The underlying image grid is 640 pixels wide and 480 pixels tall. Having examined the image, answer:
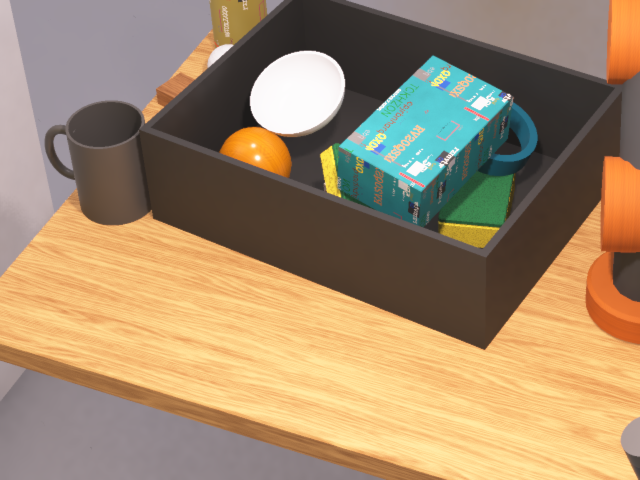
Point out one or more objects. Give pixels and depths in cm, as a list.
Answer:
- bowl (298,94): 181.3 cm
- box (424,142): 163.1 cm

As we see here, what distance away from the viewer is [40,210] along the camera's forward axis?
246.0 centimetres

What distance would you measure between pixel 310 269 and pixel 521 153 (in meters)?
0.253

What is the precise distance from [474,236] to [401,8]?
155.9cm

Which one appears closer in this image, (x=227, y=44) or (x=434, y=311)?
(x=434, y=311)

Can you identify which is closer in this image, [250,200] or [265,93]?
[250,200]

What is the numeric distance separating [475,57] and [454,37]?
3.1 centimetres

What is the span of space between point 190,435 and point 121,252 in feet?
2.346

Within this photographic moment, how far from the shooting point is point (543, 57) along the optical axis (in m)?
3.059

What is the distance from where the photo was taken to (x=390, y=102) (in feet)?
5.467

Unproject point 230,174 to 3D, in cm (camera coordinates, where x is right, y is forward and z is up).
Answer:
(-8.9, 167.0, 6.5)

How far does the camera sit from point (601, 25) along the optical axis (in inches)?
123.04

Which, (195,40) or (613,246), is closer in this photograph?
(613,246)

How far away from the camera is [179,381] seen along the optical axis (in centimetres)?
160.5

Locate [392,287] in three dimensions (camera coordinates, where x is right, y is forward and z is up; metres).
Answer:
(0.071, 1.635, -0.046)

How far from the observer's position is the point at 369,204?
65.22 inches

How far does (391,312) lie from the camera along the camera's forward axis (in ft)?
5.441

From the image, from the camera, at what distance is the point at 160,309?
1.682 meters
